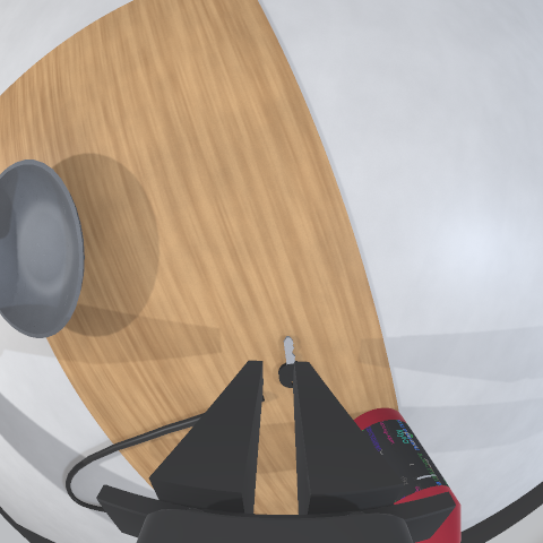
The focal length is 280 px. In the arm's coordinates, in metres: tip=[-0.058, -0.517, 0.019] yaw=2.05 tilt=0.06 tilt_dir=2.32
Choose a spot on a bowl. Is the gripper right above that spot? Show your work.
Bowl: at (32, 249)
Going straight down, the gripper lands at: (275, 340)
Gap right in the picture ≈ -0.176 m
Gap up in the picture ≈ 0.056 m
Picture right, in the arm's axes = (cos(yaw), sin(yaw)) = (cos(2.05), sin(2.05)) = (-0.461, 0.887)
Picture up, in the arm's axes = (-sin(yaw), cos(yaw)) = (-0.887, -0.461)
Move = gap right · picture right + gap up · picture up = -0.176 · (-0.461, 0.887) + 0.056 · (-0.887, -0.461) = (0.031, -0.182) m
Target = tip + move = (-0.058, -0.517) + (0.031, -0.182) = (-0.027, -0.699) m
Length of the move = √(0.031² + (-0.182)²) = 0.185 m
Lined up (within 0.02 m)? 0.185 ≥ 0.02, so no
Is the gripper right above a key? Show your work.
Key: at (287, 367)
Going straight down, the gripper lands at: (275, 340)
Gap right in the picture ≈ 0.008 m
Gap up in the picture ≈ -0.018 m
Picture right, in the arm's axes = (cos(yaw), sin(yaw)) = (cos(2.05), sin(2.05)) = (-0.461, 0.887)
Picture up, in the arm's axes = (-sin(yaw), cos(yaw)) = (-0.887, -0.461)
Move = gap right · picture right + gap up · picture up = 0.008 · (-0.461, 0.887) + (-0.018) · (-0.887, -0.461) = (0.012, 0.015) m
Target = tip + move = (-0.058, -0.517) + (0.012, 0.015) = (-0.046, -0.502) m
Length of the move = √(0.012² + 0.015²) = 0.019 m
Lined up (within 0.02 m)? 0.019 < 0.02, so yes
